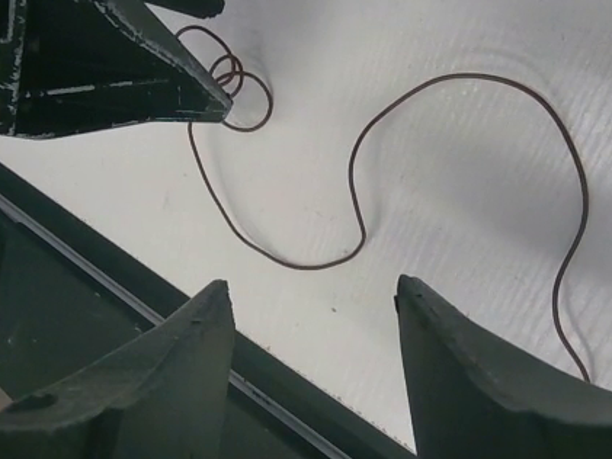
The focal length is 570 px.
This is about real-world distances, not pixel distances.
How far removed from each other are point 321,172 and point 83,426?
20.9 cm

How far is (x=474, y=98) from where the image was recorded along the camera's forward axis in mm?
219

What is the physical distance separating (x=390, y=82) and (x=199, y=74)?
0.081 metres

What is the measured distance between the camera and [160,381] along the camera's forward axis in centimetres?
8.3

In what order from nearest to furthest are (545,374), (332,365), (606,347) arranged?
(545,374), (606,347), (332,365)

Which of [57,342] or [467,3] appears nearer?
[467,3]

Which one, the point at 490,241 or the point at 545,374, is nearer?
the point at 545,374

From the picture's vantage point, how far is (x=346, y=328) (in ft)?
0.869

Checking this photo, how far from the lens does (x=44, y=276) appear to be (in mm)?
380

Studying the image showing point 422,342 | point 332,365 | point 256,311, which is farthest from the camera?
point 256,311

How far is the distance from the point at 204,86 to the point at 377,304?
0.120 metres

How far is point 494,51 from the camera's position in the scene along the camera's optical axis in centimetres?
21.2

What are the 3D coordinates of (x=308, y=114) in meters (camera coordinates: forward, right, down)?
(0.260, 0.001, -0.053)

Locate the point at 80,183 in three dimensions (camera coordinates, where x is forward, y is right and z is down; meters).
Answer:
(0.354, -0.141, -0.029)

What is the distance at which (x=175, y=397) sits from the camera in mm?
89

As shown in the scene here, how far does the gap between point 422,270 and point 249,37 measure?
0.454ft

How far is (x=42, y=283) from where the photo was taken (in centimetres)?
38.2

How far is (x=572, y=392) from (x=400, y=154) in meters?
0.174

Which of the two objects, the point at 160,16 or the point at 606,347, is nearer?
the point at 606,347

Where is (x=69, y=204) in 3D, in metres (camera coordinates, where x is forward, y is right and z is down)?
(0.362, -0.151, -0.016)

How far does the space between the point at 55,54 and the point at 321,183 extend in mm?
125

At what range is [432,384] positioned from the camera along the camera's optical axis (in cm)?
10.5

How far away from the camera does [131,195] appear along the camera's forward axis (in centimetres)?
33.1
